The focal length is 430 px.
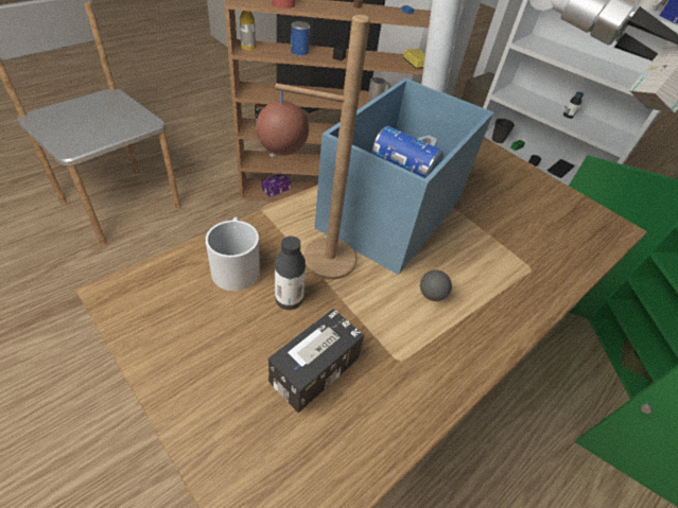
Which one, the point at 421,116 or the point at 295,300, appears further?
the point at 421,116

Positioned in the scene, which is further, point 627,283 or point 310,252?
point 627,283

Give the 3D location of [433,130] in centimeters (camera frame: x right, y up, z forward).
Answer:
(20.5, 26.7, 93.2)

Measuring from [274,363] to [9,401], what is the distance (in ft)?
4.422

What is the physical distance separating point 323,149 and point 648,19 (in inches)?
26.56

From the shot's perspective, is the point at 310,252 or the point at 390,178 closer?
the point at 390,178

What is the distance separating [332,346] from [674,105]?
0.828 metres

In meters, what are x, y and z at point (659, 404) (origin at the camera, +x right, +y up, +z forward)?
(0.916, -0.431, 1.229)

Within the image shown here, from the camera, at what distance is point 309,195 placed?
0.954 meters

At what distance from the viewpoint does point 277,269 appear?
67.8cm

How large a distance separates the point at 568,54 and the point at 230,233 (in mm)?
1608

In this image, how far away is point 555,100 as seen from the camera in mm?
1880

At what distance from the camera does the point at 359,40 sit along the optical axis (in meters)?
0.523

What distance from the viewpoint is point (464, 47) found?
231.0 cm

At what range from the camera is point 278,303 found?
74.0 cm

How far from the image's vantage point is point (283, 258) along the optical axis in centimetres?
66.2

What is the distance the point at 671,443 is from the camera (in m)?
1.282
